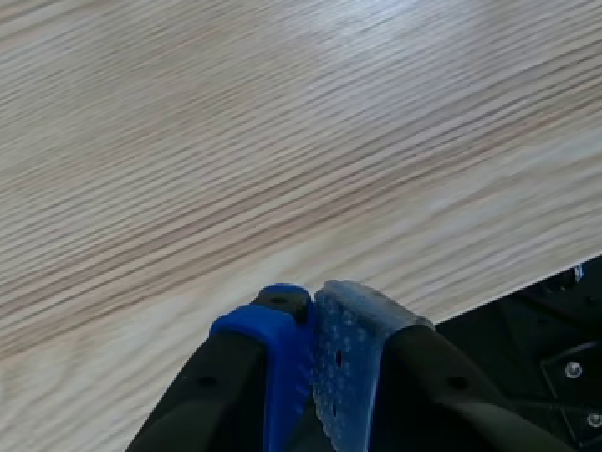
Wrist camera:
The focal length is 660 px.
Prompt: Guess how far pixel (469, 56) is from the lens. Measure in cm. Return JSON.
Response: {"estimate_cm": 18.9}

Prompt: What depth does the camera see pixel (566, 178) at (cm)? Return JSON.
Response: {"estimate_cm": 18.3}

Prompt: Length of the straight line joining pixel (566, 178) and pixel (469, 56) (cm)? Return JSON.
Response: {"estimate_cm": 4.3}

